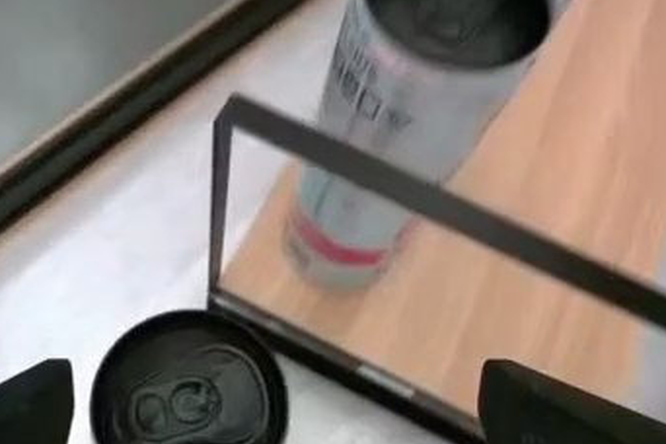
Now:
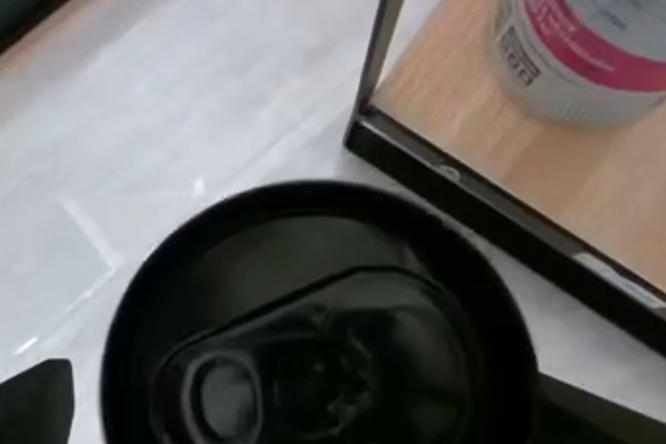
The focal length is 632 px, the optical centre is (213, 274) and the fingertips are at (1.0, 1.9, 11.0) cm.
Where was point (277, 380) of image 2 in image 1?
[175, 401]
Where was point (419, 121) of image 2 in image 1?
[250, 294]
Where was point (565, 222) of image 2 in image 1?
[346, 348]
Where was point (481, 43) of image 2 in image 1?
[280, 246]
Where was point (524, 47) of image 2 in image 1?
[299, 247]
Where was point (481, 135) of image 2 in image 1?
[288, 299]
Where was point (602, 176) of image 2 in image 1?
[362, 318]
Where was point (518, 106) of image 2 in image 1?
[306, 280]
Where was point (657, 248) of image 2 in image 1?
[400, 358]
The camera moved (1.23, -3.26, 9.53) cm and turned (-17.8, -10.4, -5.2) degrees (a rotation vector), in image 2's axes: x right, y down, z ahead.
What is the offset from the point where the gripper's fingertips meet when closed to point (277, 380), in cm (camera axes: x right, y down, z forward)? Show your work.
Same point in image 1: (175, 401)
Lens distortion: small
Corrected for the turn = (175, 401) rotated by (17.8, 10.4, 5.2) degrees = (288, 204)
Disparity in y = 204 − 380 = -176 px
Pixels from centre = 204 − 274 = -70 px
Depth = (focal length × move down − pixels from centre × move ahead) / disparity = (632 × (-3.26) − (-70) × 9.53) / (-176) = (-2060.32 − (-667.1)) / (-176) = -1393.22 / (-176) = 7.9 cm
Right of the camera = (x − centre x) × depth / focal length = (277 − 213) × 7.9 / 632 = 0.8 cm
Down from the camera = (y − centre y) × depth / focal length = (380 − 274) × 7.9 / 632 = 1.3 cm
From the fingertips = (right, down, depth) − fingertips = (0.8, 1.3, 7.9) − (1.0, 1.9, 11.0) = (-0.2, -0.6, -3.1) cm
Between the fingers? maybe
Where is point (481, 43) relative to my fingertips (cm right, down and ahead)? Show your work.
Same point in image 1: (280, 246)
Lens distortion: small
Corrected for the turn = (280, 246) rotated by (17.8, 10.4, 5.2) degrees = (421, 47)
Disparity in x = 421 − 481 = -60 px
Pixels from centre = 421 − 213 = 208 px
Depth = (focal length × move right − pixels from centre × move ahead) / disparity = (632 × 1.23 − 208 × 9.53) / (-60) = (777.36 − 1982.24) / (-60) = -1204.88 / (-60) = 20.1 cm
Right of the camera = (x − centre x) × depth / focal length = (481 − 213) × 20.1 / 632 = 8.5 cm
Down from the camera = (y − centre y) × depth / focal length = (43 − 274) × 20.1 / 632 = -7.3 cm
From the fingertips = (right, down, depth) − fingertips = (8.5, -7.3, 20.1) − (1.0, 1.9, 11.0) = (7.5, -9.2, 9.1) cm
Between the fingers? no
